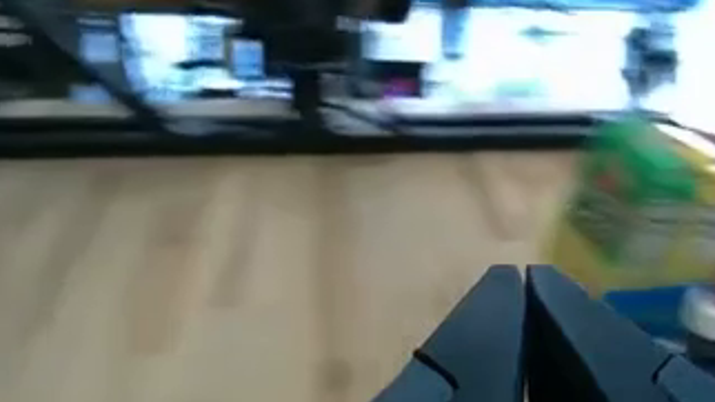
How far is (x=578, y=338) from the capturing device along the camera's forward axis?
0.253 feet

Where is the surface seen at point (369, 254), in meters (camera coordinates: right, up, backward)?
(0.012, -0.043, -0.594)

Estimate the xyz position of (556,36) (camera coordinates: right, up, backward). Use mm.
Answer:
(1164, 964, -4082)

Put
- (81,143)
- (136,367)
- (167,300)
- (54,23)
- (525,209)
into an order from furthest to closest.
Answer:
(81,143), (54,23), (525,209), (167,300), (136,367)

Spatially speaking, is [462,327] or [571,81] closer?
[462,327]

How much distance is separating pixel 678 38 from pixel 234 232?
3.931 metres

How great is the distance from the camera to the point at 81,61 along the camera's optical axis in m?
0.737

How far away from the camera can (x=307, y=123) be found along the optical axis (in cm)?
79.7

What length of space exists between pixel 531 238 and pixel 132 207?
1.159 feet

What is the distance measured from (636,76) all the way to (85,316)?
358.5 cm

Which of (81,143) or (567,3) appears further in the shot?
(567,3)

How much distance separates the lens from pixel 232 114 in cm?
82.5

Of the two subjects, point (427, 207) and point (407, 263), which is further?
point (427, 207)

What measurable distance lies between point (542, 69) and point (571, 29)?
0.519 meters

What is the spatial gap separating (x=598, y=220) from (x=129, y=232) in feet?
1.262

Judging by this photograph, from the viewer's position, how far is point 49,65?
2.652 ft

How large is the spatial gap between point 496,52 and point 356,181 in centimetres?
348.8

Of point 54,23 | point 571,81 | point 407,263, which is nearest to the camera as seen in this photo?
point 407,263

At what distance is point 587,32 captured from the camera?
13.361ft

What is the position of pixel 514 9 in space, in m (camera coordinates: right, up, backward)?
(0.912, 1.112, -4.082)

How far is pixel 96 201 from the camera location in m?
0.689

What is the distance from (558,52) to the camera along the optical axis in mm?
3953

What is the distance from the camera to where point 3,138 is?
779mm
